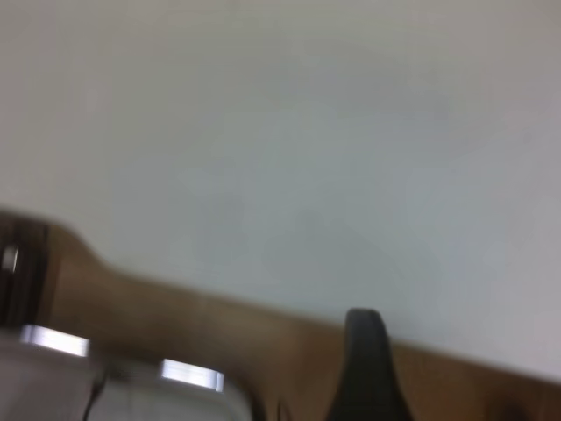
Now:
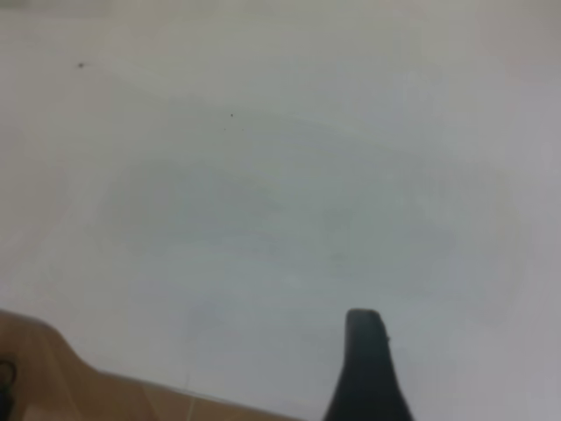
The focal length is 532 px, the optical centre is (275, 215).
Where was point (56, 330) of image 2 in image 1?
[75, 234]
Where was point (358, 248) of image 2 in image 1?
[376, 148]
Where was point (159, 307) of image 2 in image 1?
[175, 211]
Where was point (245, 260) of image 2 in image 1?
[259, 162]
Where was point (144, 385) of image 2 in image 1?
[164, 286]
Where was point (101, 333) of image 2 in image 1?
[119, 237]
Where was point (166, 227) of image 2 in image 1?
[176, 127]
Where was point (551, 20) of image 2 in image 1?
out of view
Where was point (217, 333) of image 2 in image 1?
[233, 237]
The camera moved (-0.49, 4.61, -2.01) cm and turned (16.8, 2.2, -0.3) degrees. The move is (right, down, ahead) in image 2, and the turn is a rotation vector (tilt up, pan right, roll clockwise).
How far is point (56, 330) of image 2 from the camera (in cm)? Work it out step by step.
Match in image 1: (75, 234)
Lens distortion: small
Without the rotation = (75, 234) rotated by (-16.8, -2.2, 0.3) degrees = (39, 397)
Parallax in y = 397 - 330 = 67 px
Pixels from centre = 397 - 215 = 182 px
Depth = (focal length × move down - pixels from centre × move ahead) / parallax = (532 × 4.61 - 182 × (-2.01)) / 67 = (2452.52 - (-365.82)) / 67 = 2818.34 / 67 = 42.1 cm
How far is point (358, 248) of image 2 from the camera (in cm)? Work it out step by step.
Match in image 1: (376, 148)
Lens distortion: small
Without the rotation = (376, 148) rotated by (-16.8, -2.2, 0.3) degrees = (355, 306)
Parallax in y = 306 - 248 = 58 px
Pixels from centre = 306 - 215 = 91 px
Depth = (focal length × move down - pixels from centre × move ahead) / parallax = (532 × 4.61 - 91 × (-2.01)) / 58 = (2452.52 - (-182.91)) / 58 = 2635.43 / 58 = 45.4 cm
